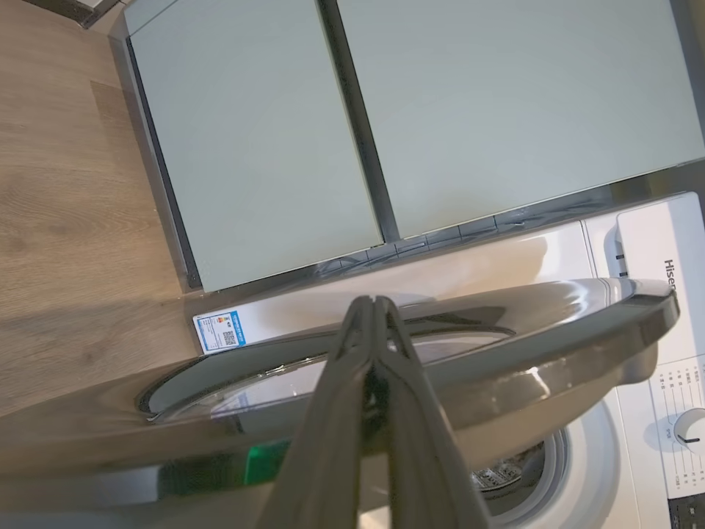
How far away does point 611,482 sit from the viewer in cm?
44.1

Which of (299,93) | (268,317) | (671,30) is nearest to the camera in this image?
(671,30)

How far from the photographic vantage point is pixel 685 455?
40.3cm

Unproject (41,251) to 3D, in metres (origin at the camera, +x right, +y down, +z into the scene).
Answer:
(-0.482, -0.020, 0.568)

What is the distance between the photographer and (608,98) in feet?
1.216

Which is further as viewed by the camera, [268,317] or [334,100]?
[268,317]

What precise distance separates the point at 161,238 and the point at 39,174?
227 millimetres

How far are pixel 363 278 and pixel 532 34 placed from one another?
371 millimetres

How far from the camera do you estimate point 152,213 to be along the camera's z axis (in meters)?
0.756

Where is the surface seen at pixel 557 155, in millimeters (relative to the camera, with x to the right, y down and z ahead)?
(239, -127, 399)

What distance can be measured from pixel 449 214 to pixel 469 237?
0.043m

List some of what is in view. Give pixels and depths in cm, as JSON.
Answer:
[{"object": "pale green cabinet doors", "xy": [492, 111], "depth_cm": 42.1}]

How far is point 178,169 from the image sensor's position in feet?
2.109

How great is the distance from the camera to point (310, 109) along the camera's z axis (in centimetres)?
52.2

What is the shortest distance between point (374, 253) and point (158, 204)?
434mm

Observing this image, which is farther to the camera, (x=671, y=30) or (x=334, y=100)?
(x=334, y=100)

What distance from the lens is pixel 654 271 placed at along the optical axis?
0.387m

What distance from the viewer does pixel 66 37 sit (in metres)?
0.695
